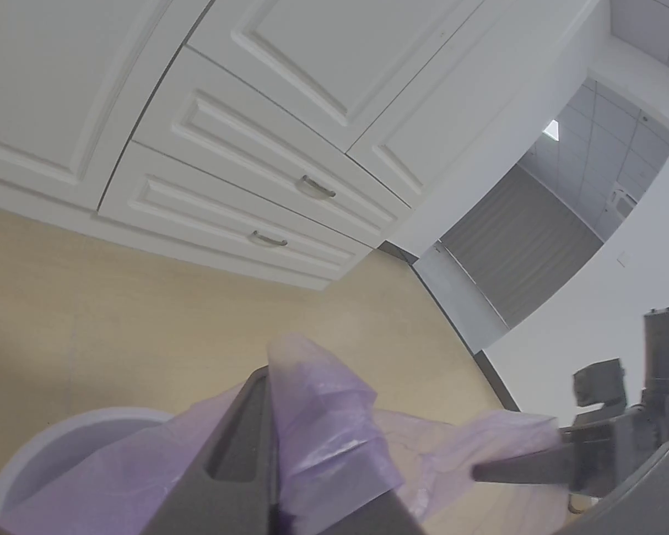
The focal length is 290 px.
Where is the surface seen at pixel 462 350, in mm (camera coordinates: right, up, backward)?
(918, -599, -2000)

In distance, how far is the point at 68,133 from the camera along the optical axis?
29.4 cm

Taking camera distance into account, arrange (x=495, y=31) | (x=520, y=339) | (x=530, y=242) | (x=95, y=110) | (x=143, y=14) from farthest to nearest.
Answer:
(x=530, y=242), (x=520, y=339), (x=495, y=31), (x=95, y=110), (x=143, y=14)

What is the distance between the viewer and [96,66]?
0.25 meters

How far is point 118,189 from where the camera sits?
41.5cm

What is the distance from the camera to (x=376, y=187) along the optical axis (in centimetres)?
74.1

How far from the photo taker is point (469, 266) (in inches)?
235.99

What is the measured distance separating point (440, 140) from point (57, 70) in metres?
0.84

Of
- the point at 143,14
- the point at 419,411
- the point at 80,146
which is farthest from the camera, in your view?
the point at 419,411

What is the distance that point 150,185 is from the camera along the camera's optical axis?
0.44m

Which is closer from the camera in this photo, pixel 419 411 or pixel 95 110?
pixel 95 110

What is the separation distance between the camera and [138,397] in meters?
0.38

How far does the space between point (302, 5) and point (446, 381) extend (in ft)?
5.23

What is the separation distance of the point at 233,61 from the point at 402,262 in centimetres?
226.1

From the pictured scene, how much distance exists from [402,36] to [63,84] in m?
0.59

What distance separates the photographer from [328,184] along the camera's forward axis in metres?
0.65

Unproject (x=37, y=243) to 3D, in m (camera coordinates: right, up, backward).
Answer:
(-0.552, 0.024, -0.359)

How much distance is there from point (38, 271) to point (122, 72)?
37.9 centimetres

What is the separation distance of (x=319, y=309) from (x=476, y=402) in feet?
4.00

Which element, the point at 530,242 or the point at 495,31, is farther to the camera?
the point at 530,242

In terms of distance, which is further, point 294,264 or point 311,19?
point 294,264

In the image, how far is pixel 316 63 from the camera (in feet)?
1.36

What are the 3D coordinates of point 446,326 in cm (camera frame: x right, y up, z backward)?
(83.1, -44.4, -210.8)
